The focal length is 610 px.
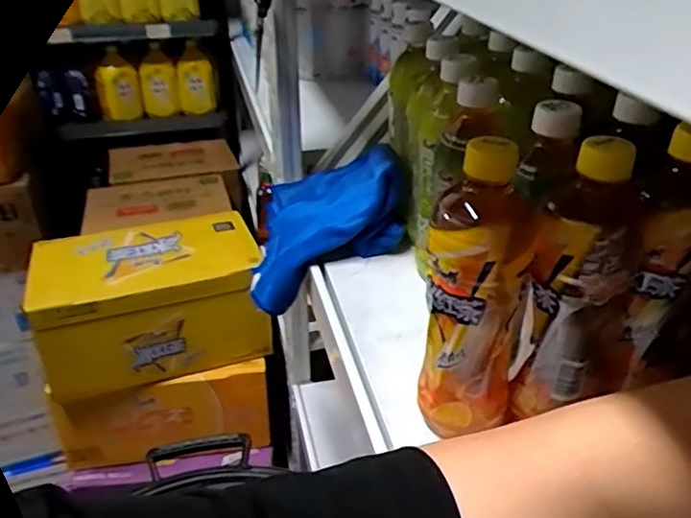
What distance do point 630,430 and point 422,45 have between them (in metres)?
0.47

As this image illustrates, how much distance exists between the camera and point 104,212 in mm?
1273

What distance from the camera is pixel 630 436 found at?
0.735ft

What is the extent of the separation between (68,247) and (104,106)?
608mm

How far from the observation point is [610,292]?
370 millimetres

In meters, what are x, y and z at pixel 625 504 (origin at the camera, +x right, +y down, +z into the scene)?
(0.101, 0.088, 0.219)

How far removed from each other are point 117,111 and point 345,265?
1.21 meters

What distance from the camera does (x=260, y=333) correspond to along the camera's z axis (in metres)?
1.14

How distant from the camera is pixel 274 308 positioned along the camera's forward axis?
0.67 metres

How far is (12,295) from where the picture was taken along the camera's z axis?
1455 millimetres

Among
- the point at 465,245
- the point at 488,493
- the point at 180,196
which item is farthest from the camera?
the point at 180,196

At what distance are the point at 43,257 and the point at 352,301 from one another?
0.71m

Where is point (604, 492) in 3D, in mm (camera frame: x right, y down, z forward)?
(93, 84, 219)

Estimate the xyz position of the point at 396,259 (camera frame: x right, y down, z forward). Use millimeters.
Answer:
(56, 1, 660)

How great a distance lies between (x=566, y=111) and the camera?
15.92 inches

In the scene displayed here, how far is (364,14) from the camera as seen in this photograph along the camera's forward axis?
3.861 feet

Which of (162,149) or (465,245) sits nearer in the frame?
(465,245)

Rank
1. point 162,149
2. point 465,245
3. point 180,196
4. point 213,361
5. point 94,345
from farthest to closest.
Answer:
1. point 162,149
2. point 180,196
3. point 213,361
4. point 94,345
5. point 465,245

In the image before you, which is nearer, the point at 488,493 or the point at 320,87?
the point at 488,493

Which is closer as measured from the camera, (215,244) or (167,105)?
(215,244)

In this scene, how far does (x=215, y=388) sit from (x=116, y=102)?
2.796 feet

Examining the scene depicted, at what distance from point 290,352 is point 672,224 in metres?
0.76

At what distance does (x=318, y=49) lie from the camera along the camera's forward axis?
118.1cm
